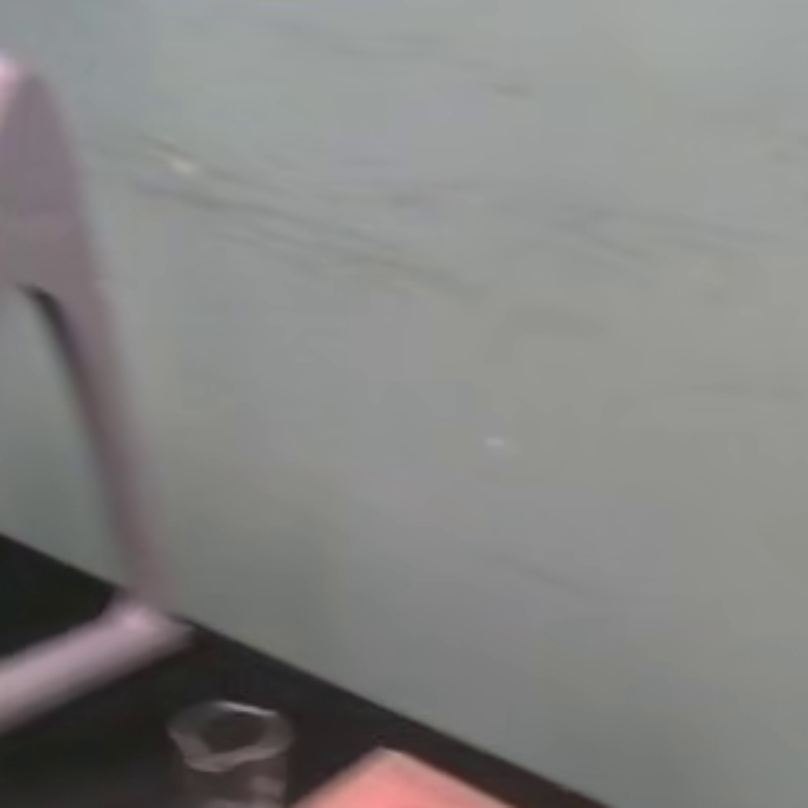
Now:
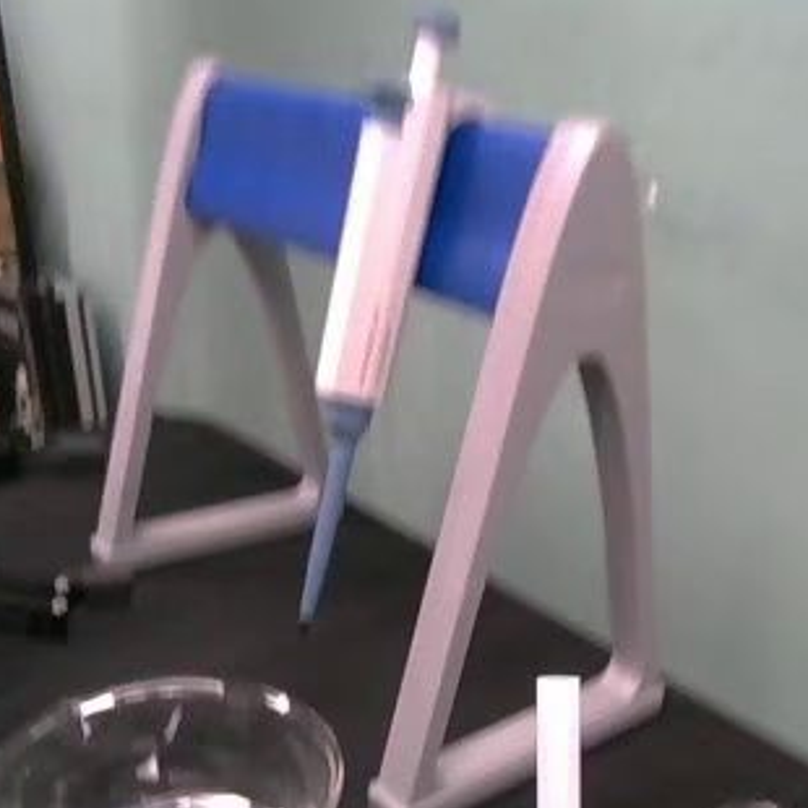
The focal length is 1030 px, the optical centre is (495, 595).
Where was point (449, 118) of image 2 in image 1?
out of view
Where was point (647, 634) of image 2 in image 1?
[158, 577]
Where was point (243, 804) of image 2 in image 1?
out of view
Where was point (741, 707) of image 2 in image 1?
[315, 666]
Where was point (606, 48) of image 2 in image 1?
[125, 22]
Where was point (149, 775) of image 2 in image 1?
out of view
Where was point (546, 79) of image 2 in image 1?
[69, 50]
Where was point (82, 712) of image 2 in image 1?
out of view
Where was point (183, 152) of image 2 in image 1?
out of view
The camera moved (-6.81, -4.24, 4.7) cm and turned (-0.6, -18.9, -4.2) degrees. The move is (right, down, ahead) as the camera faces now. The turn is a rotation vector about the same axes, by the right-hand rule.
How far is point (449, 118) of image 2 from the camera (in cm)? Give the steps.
Match in image 1: out of view, so can't triangulate
Depth by eye ≈ 39.2 cm
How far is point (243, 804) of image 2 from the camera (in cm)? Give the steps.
Match in image 1: out of view, so can't triangulate
Depth by eye ≈ 31.8 cm
